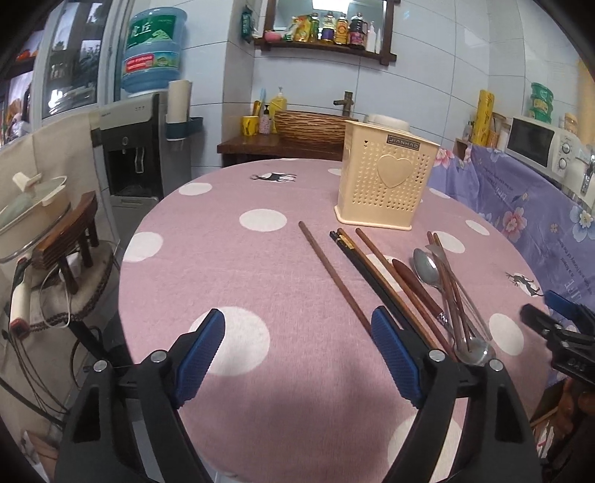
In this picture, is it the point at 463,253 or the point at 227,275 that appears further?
the point at 463,253

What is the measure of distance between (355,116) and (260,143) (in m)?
0.627

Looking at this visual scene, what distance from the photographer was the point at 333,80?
1.000 meters

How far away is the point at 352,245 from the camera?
0.955ft

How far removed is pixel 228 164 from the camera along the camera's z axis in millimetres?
957

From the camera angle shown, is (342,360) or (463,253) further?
(463,253)

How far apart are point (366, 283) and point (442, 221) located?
302 millimetres

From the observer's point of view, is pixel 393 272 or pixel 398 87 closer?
pixel 393 272

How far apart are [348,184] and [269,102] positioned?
1092mm

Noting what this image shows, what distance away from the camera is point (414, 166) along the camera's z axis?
0.288m

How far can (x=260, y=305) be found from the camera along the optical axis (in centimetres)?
20.5

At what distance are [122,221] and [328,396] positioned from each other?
1.092 metres

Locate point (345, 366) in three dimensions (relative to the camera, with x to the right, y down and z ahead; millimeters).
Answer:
(37, 93, 160)

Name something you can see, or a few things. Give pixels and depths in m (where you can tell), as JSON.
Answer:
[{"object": "pot", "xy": [31, 221]}, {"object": "round pink polka-dot table", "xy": [260, 260], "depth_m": 0.259}, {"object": "cream perforated utensil holder", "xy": [387, 178], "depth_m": 0.302}, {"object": "water dispenser", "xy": [134, 149]}, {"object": "purple floral cloth", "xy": [521, 208]}, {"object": "wooden counter", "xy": [275, 145], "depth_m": 0.848}]

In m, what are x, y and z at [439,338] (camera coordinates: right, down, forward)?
(0.139, 0.088, 0.180)

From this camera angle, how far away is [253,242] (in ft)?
0.938

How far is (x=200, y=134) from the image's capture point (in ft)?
2.841

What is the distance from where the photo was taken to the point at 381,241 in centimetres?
31.9
